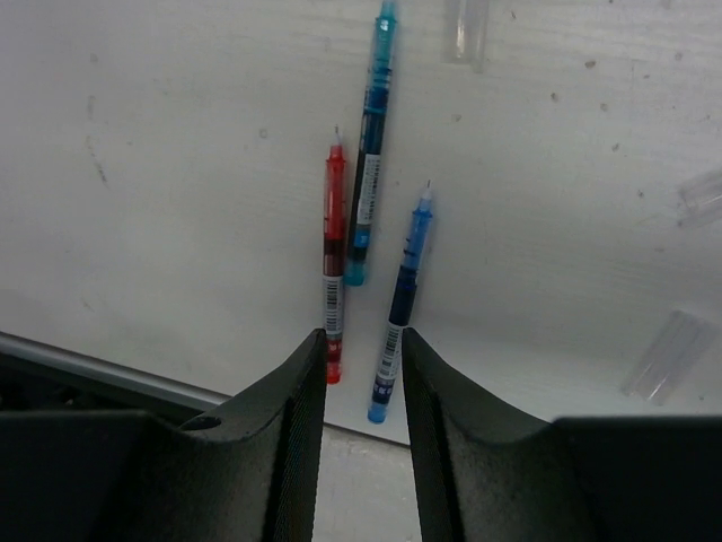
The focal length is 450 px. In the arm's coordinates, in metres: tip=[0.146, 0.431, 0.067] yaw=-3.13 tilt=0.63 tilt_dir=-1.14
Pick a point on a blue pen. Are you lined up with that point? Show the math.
Blue pen: at (404, 293)
Spot straight below the gripper: (401, 283)
Error right in the image ≈ 0.002 m
Error up in the image ≈ -0.004 m
Image right, in the arm's axes = (cos(yaw), sin(yaw)) = (cos(-3.13), sin(-3.13)) = (-1.000, -0.012)
Image up, in the arm's axes = (-sin(yaw), cos(yaw)) = (0.012, -1.000)
Move = error right × image right + error up × image up = 0.002 × (-1.000, -0.012) + (-0.004) × (0.012, -1.000) = (-0.002, 0.004) m
New position = tip + move = (0.146, 0.431) + (-0.002, 0.004) = (0.144, 0.435) m
Distance to move = √((-0.002)² + 0.004²) = 0.004 m
Lined up (within 0.02 m)? 0.004 < 0.02, so yes
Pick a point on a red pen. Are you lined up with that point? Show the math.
Red pen: at (334, 206)
Spot straight below the gripper: (401, 283)
Error right in the image ≈ -0.031 m
Error up in the image ≈ 0.033 m
Image right, in the arm's axes = (cos(yaw), sin(yaw)) = (cos(-3.13), sin(-3.13)) = (-1.000, -0.012)
Image up, in the arm's axes = (-sin(yaw), cos(yaw)) = (0.012, -1.000)
Move = error right × image right + error up × image up = -0.031 × (-1.000, -0.012) + 0.033 × (0.012, -1.000) = (0.031, -0.033) m
New position = tip + move = (0.146, 0.431) + (0.031, -0.033) = (0.177, 0.398) m
Distance to move = √(0.031² + (-0.033)²) = 0.045 m
Lined up (within 0.02 m)? 0.045 ≥ 0.02, so no
